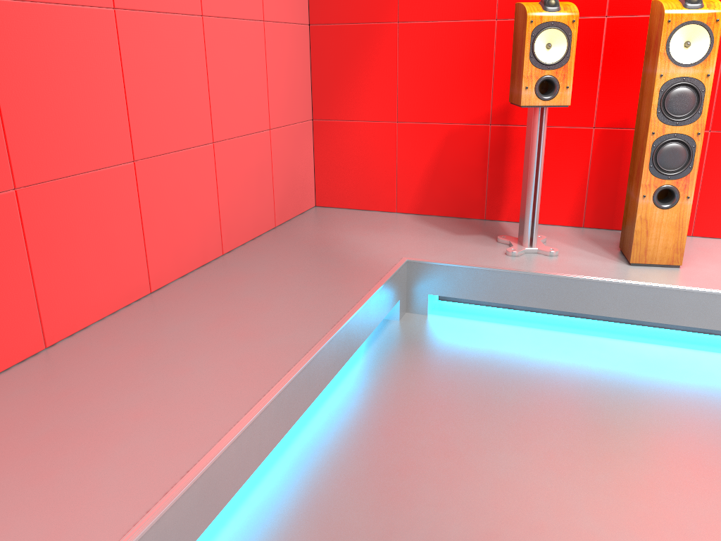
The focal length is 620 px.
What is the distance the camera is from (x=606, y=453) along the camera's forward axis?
1814mm

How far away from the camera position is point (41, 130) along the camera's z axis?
1.83m

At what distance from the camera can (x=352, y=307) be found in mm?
2225

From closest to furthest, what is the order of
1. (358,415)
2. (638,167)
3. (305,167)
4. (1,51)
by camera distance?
(1,51) < (358,415) < (638,167) < (305,167)

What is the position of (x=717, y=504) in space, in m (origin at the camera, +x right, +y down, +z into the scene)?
(0.92, 0.60, 1.61)

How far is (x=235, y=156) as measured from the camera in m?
2.82

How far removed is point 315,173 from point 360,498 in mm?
2317

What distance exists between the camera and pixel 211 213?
8.83ft

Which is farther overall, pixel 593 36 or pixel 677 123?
pixel 593 36

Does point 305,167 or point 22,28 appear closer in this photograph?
point 22,28

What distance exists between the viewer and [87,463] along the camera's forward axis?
1387 millimetres

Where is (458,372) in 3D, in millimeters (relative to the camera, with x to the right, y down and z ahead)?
(358, 374, 2278)

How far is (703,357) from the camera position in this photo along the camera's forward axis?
237 centimetres

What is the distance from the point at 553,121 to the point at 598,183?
38 cm

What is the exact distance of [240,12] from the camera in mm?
2735

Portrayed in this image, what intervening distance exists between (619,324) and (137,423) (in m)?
2.01

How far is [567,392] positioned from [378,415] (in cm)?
67

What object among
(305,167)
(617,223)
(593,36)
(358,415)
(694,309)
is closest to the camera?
(358,415)

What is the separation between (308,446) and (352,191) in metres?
1.98

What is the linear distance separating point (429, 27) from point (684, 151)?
1.39 meters

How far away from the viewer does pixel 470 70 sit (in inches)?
124

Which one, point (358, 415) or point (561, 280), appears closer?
point (358, 415)

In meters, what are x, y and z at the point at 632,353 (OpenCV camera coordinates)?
(1.05, 0.32, 2.41)
